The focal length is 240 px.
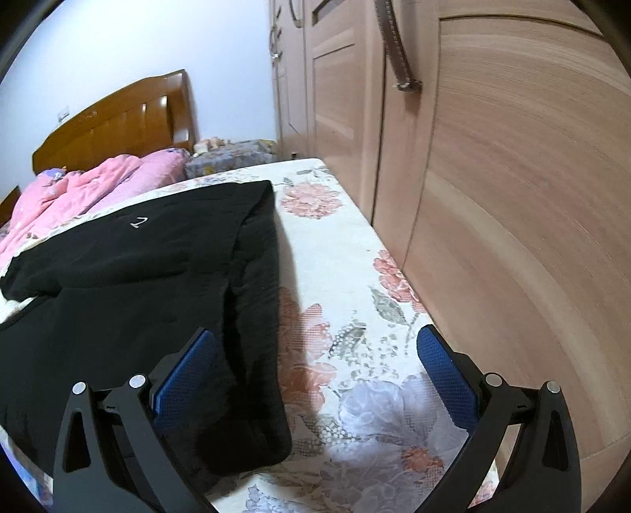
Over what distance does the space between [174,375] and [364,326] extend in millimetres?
158

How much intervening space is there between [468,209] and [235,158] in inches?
56.13

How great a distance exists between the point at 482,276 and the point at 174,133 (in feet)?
5.974

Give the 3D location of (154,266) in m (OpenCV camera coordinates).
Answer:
(-0.175, 0.005, 0.220)

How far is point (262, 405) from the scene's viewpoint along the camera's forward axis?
13.3cm

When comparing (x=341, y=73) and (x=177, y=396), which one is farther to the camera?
(x=341, y=73)

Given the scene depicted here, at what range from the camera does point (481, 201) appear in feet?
0.402

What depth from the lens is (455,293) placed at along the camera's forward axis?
6.43 inches

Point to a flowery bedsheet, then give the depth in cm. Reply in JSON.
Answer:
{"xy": [355, 276], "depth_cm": 23.9}

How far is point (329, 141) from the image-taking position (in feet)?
1.370

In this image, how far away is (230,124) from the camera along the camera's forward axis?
1478 mm

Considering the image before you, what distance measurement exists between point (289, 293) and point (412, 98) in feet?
0.682

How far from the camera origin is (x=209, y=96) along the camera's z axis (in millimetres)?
1294

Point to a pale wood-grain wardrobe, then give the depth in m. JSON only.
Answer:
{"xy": [512, 198], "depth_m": 0.097}

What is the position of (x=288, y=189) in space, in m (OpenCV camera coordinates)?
(-0.047, -0.118, 0.383)

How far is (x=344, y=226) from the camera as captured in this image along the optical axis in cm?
30.3

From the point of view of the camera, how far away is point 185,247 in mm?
240

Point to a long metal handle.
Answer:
(398, 52)

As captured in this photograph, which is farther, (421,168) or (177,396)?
(421,168)

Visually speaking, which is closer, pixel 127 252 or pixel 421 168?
pixel 421 168
